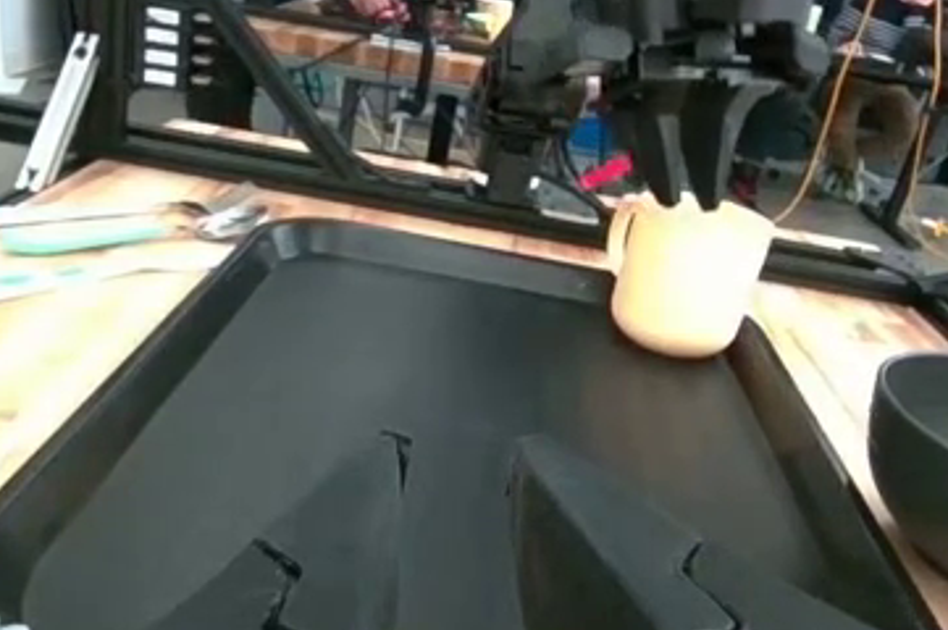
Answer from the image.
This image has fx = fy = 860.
### What is the depth value of the tray @ (358, 334)? I need it in m.
0.525 meters

### How far is the tray @ (358, 334) laterally from where the fingertips are? I need it in m.
left 0.033 meters

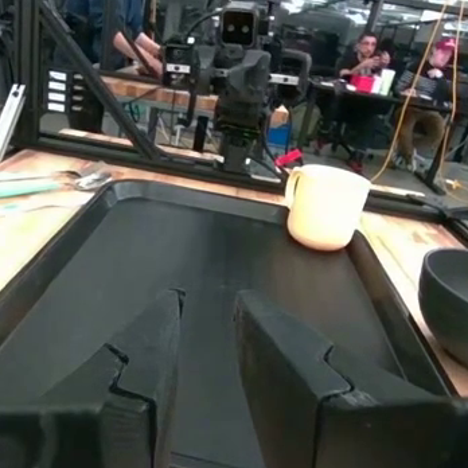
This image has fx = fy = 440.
### What is the depth value of the tray @ (160, 236)? I need it in m.
0.531 meters

### How far is the tray @ (160, 236) laterally from where the fingertips are? I need it in m.
left 0.030 meters

